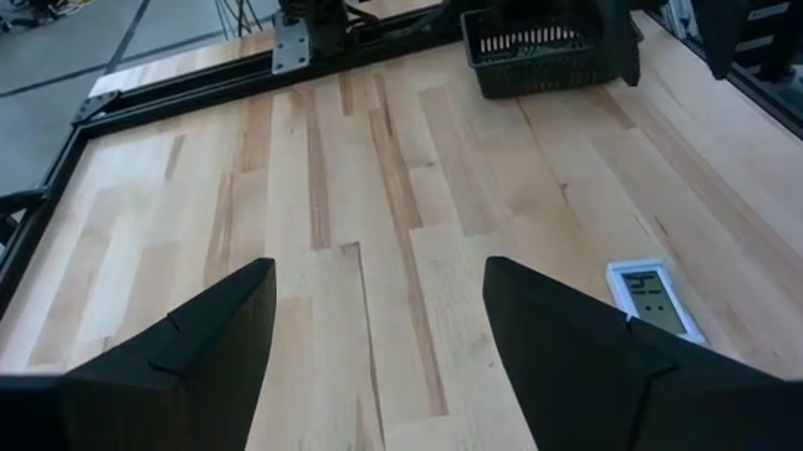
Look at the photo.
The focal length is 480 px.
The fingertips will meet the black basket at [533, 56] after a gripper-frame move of 17.2 cm to the right, 2.2 cm up and 37.1 cm forward.
